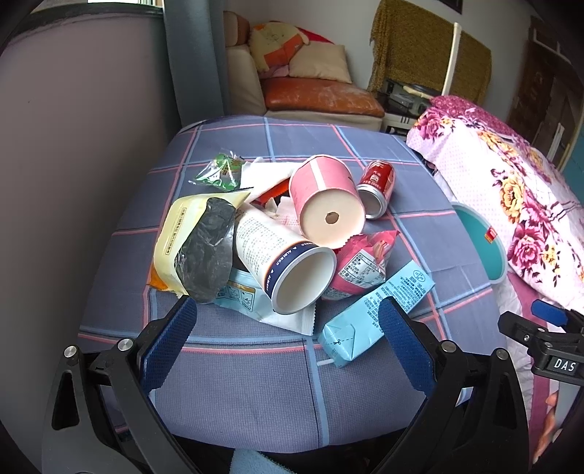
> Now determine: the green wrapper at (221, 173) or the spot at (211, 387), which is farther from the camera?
green wrapper at (221, 173)
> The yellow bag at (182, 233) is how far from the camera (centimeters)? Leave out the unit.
17.5
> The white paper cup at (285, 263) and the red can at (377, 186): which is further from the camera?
red can
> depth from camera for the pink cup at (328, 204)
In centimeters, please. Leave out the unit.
17.0
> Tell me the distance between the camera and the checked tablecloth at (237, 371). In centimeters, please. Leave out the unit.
18.3
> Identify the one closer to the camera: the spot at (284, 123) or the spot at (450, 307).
spot at (450, 307)
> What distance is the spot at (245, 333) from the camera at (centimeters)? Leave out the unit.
20.7
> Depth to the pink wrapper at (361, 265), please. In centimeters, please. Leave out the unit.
17.8
